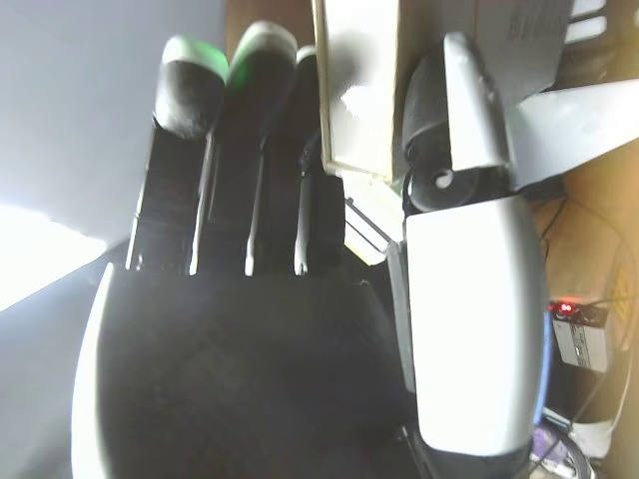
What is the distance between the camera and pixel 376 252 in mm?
465

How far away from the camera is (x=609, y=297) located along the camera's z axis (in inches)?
26.41

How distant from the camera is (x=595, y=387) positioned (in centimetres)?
74.8

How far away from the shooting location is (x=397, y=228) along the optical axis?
41.7 centimetres

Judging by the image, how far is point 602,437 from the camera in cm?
82.1

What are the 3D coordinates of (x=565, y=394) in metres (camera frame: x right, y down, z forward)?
(0.575, 0.322, 0.793)

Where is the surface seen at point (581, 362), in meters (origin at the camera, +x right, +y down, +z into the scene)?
(0.567, 0.225, 0.732)

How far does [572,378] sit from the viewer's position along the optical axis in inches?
30.00

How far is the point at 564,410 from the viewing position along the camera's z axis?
816 millimetres

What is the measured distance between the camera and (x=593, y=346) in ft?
2.28

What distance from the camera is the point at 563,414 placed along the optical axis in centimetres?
82.2
